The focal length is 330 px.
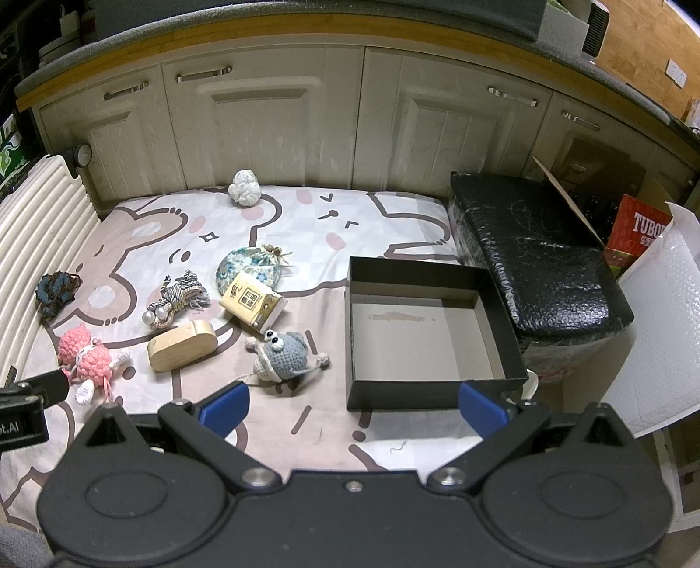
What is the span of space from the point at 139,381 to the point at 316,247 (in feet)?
1.082

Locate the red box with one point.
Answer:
(637, 238)

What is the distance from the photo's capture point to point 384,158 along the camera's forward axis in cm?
55.1

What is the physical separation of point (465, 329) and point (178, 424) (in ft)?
1.352

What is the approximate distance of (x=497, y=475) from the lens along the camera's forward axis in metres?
0.055

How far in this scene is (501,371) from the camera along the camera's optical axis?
0.371 meters

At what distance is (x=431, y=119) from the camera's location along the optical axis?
0.482m

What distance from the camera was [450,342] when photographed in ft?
1.389

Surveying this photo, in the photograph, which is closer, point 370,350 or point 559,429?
point 559,429

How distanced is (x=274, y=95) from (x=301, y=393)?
17.98 inches

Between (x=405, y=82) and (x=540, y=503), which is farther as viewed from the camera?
(x=405, y=82)

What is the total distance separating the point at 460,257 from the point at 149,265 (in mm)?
514

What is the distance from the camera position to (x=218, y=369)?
1.177ft

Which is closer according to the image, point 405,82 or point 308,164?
point 405,82

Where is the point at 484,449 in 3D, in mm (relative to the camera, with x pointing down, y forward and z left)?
(31, 65, -28)

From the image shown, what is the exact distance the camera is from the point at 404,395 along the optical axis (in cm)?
32.3

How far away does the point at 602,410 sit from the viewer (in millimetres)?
72

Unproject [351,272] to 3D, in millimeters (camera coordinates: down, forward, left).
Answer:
(-51, 425, 9)
